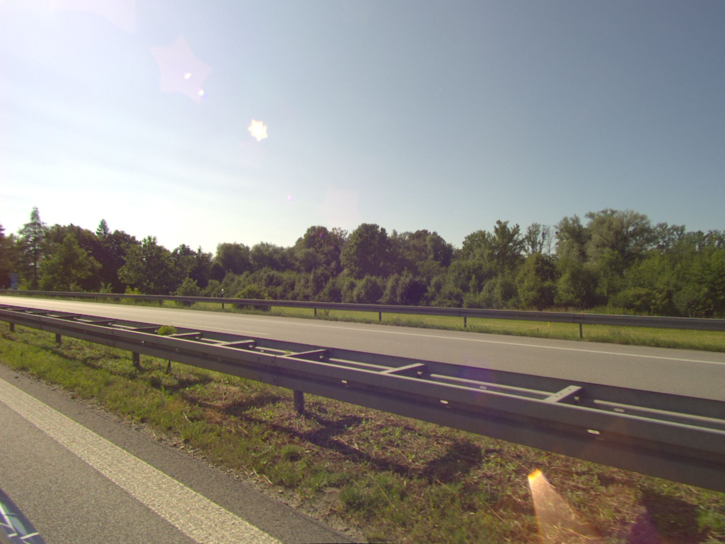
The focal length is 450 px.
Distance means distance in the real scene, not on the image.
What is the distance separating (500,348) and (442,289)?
4419cm

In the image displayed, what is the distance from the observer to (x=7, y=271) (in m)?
73.9

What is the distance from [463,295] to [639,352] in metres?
41.3

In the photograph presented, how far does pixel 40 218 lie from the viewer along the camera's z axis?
64.4 metres

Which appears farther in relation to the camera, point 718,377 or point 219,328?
point 219,328

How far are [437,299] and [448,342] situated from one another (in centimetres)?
4080

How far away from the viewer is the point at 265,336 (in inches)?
507

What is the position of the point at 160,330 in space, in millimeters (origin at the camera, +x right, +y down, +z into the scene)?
(-6458, 1820, 14311)

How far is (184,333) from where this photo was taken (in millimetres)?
13371

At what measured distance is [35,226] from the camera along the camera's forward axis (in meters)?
63.7

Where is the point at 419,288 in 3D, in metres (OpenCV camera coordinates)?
(7.00, 1.92, 55.48)

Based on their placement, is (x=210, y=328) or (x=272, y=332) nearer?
(x=272, y=332)

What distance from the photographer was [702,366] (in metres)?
8.86

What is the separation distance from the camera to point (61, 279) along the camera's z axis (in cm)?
5146

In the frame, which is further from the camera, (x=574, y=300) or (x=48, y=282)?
(x=48, y=282)

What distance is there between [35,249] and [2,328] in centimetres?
6275

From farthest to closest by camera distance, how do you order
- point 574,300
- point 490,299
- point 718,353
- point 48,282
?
point 48,282
point 490,299
point 574,300
point 718,353

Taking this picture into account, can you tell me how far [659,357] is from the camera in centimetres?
999

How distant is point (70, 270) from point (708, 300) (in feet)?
206

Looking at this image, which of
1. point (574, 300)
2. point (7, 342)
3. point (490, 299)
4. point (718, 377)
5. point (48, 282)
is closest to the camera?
point (718, 377)

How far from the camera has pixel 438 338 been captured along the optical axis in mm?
13571

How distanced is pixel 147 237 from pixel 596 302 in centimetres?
4205

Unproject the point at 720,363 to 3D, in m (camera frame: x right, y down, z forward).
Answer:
(7.17, 1.79, 9.24)
